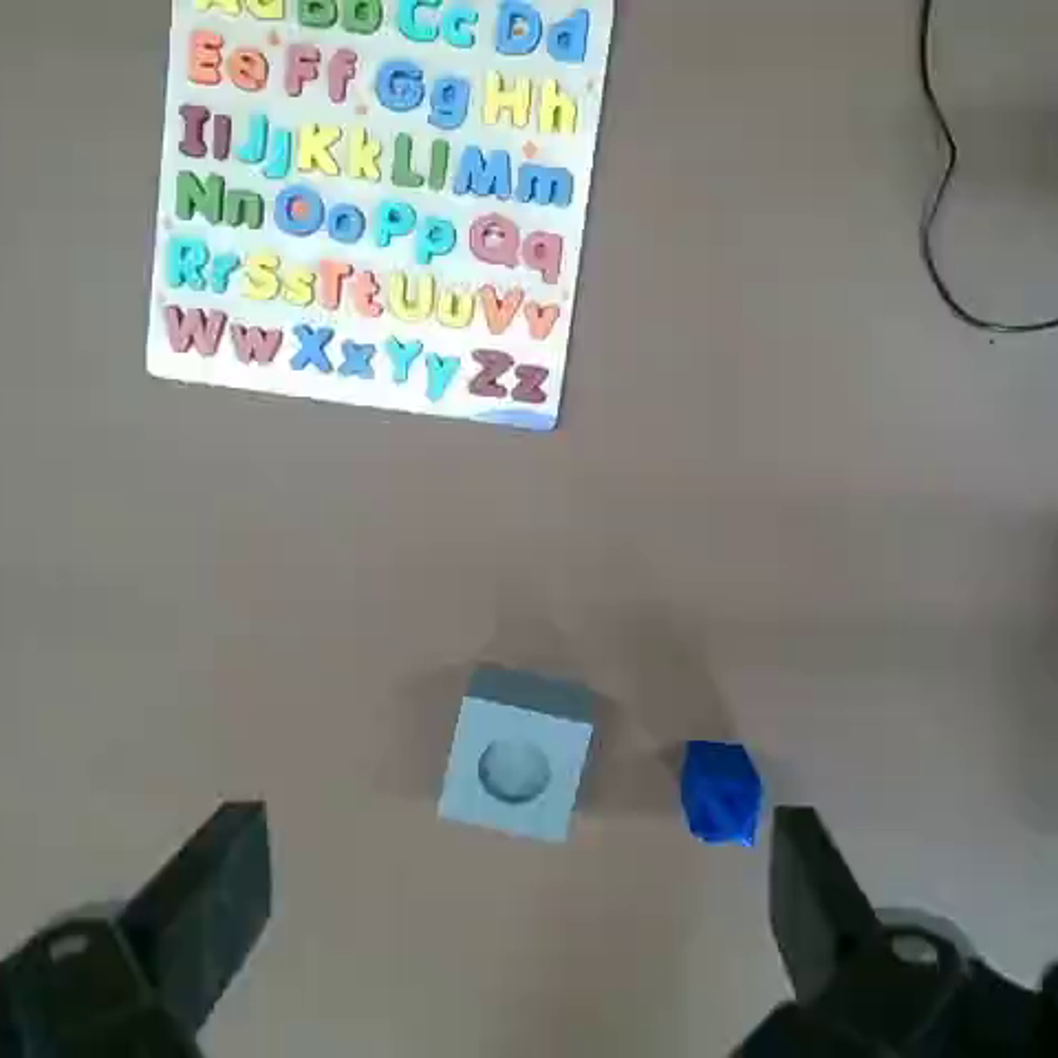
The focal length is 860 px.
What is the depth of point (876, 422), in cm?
62.1
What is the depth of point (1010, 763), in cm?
65.9
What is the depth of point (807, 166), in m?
0.594
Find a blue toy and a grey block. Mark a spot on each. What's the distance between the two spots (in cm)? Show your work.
Blue toy: at (719, 790), depth ≈ 58.8 cm
Grey block: at (516, 763), depth ≈ 59.6 cm
Difference across the image ≈ 14.1 cm
Depth difference = 59.6 − 58.8 = 0.8 cm
Distance = √(difference across the image² + depth difference²) = √(14.1² + 0.8²) = 14.1 cm
